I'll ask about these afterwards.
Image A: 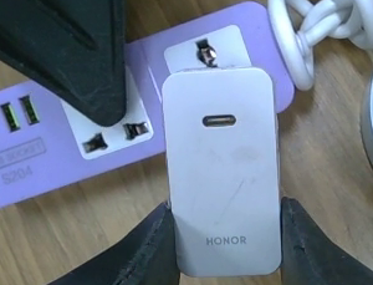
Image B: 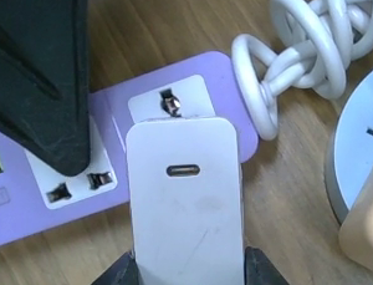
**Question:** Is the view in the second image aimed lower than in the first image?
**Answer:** no

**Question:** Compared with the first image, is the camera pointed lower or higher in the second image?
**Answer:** higher

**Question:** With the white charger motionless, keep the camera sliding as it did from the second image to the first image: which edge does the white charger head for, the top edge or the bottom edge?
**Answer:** the top edge

